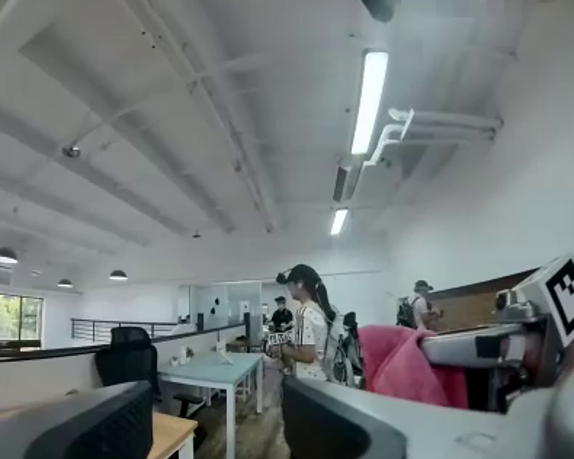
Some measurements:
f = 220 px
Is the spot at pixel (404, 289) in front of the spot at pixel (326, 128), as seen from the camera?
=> no
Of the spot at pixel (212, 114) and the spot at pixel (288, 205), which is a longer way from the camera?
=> spot at pixel (288, 205)
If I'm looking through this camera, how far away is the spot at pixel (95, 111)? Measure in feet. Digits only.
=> 6.0
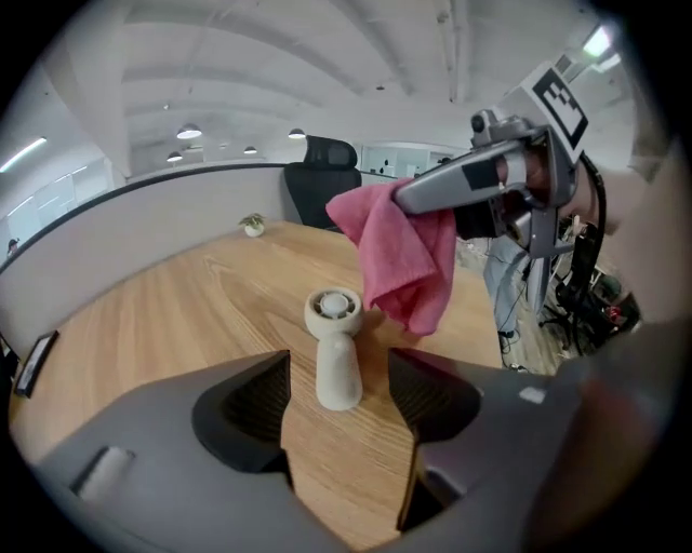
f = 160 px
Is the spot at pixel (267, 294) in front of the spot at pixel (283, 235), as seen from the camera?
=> yes
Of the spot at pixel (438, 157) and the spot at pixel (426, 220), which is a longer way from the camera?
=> spot at pixel (438, 157)
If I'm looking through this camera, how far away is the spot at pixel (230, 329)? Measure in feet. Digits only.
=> 0.7
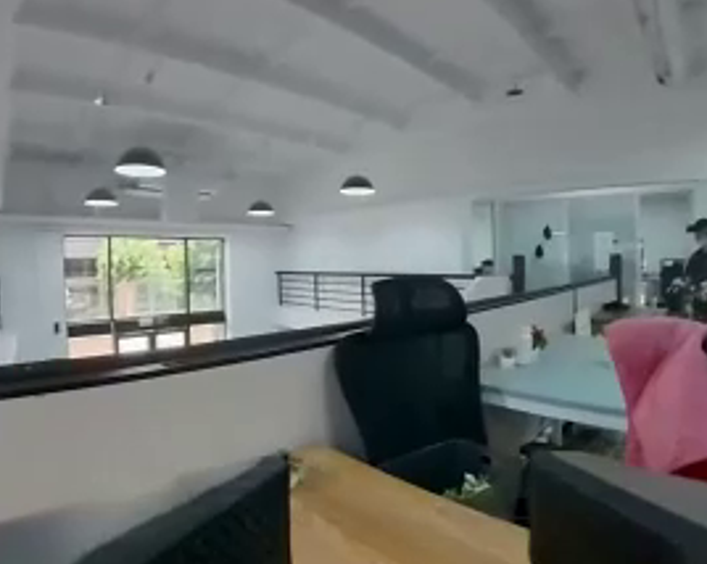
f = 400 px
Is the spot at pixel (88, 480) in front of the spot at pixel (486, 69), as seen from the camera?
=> yes
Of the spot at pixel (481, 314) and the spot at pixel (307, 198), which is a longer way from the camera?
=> spot at pixel (307, 198)
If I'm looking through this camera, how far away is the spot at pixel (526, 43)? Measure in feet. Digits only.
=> 11.3
